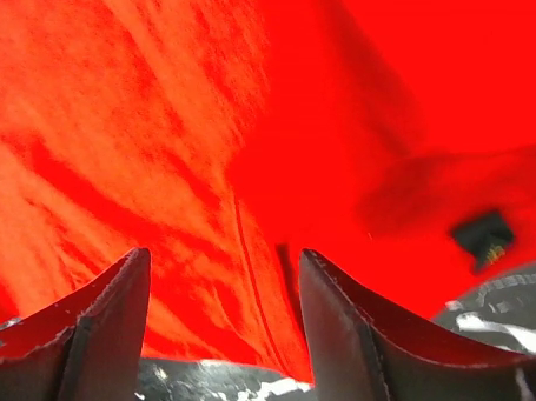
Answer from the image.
Would nudging the small black tag at pixel (483, 236) a little to the left in the camera's view make the gap between the small black tag at pixel (483, 236) and the gripper larger or smaller?
Answer: Smaller
Does the small black tag at pixel (483, 236) appear somewhere other than right of the photo's centre?
Answer: No
